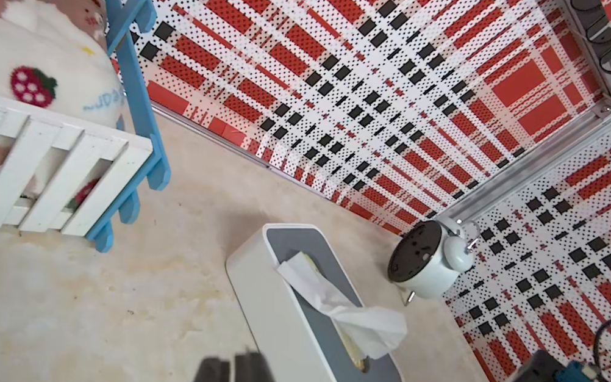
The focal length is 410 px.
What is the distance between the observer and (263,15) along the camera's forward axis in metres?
0.521

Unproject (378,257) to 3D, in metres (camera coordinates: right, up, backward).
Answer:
(0.120, -0.106, -0.781)

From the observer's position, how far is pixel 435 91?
722 mm

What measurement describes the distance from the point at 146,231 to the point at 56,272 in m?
0.100

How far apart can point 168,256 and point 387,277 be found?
0.464 m

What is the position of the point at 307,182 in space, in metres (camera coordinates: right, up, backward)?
(-0.002, 0.017, -0.778)

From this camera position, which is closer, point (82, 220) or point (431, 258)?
point (82, 220)

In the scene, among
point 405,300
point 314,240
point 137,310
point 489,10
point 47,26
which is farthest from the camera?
point 405,300

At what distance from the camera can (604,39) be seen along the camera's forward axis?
0.675 metres

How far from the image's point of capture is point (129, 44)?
1.077 feet

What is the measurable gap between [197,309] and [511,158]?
29.99 inches

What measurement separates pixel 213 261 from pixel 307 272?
9.6 cm

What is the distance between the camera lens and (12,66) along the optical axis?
0.745ft

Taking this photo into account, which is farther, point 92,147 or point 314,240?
point 314,240

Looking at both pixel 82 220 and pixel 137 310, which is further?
pixel 137 310

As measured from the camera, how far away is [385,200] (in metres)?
0.894

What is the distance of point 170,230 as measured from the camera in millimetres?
398

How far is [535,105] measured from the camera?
32.30 inches

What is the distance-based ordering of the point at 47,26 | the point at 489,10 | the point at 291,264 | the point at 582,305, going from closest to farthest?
the point at 47,26
the point at 291,264
the point at 489,10
the point at 582,305

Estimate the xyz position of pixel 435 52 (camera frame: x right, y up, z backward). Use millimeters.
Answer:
(190, 199, -658)

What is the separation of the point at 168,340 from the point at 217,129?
1.208 ft

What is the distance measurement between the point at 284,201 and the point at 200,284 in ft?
0.829

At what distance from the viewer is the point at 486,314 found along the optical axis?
0.918 meters
